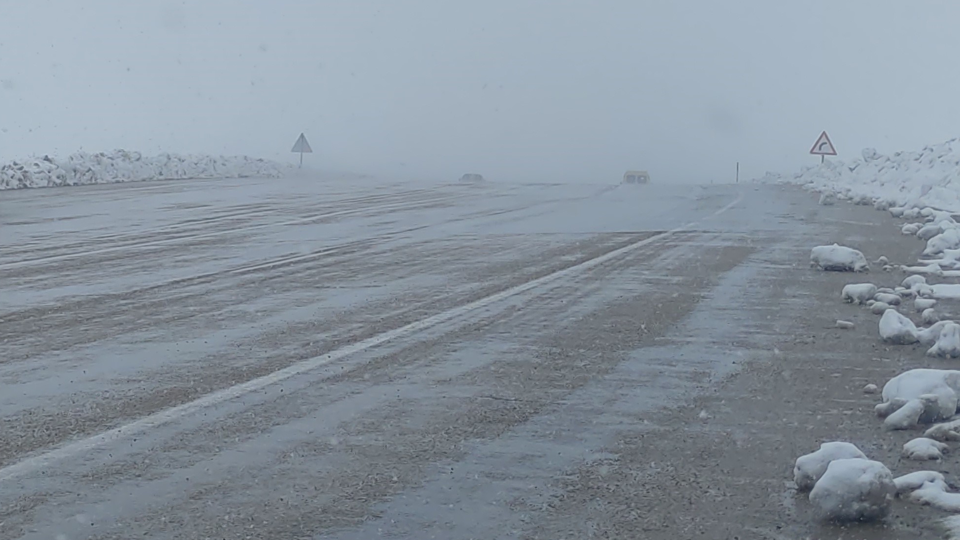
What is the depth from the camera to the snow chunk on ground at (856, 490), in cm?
614.1
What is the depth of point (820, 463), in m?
6.641
